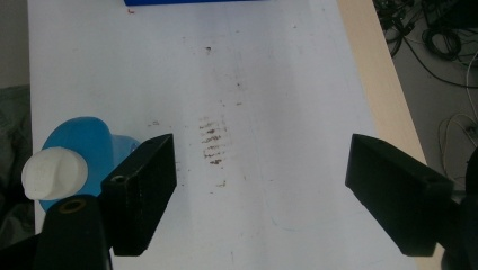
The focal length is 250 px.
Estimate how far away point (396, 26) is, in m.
1.280
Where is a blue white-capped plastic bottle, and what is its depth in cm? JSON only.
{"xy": [65, 171], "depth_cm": 14.9}
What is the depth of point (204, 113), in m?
0.366
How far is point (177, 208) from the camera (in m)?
0.333
